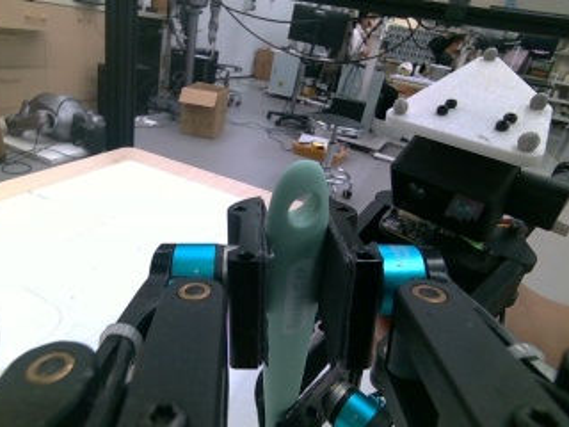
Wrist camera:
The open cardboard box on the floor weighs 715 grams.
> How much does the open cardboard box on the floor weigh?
715 grams
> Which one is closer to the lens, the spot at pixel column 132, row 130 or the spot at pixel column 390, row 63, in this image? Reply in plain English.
The nearer one is the spot at pixel column 132, row 130.
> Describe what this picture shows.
A black robotic gripper with bright blue parts holds a pale green handle beside a white tabletop in a cluttered lab or workshop.
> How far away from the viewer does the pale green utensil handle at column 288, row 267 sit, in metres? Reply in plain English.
0.09 m.
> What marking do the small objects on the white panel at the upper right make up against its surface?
Grey balls sit near its corners, and small black knobs stand out against the white surface.
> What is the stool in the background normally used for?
Sitting on
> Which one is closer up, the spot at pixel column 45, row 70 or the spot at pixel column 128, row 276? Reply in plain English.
Closer: the spot at pixel column 128, row 276
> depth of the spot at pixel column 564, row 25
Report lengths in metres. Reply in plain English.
It's 0.89 m away.
